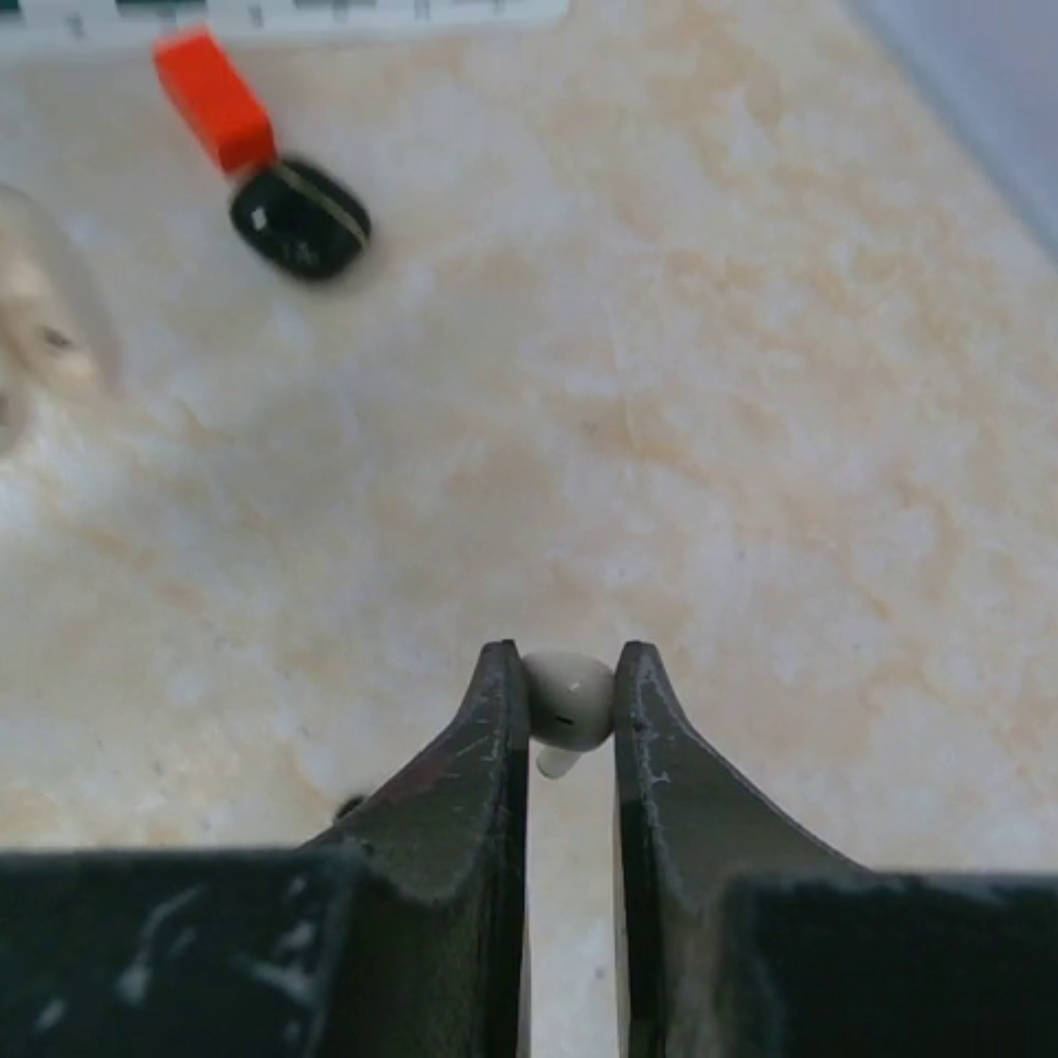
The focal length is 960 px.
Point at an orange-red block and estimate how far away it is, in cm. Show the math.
Pixel: (221, 111)
Opposite edges: (185, 123), (243, 81)
Span in pixels = sqrt((243 - 185)**2 + (123 - 81)**2) = 72 px
Actual span ~ 2.9 cm
Depth = focal length * actual span / span in pixels = 960 * 2.9 / 72 = 38.7 cm
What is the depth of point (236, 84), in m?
0.385
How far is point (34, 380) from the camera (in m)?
0.210
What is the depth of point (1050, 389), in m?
0.481
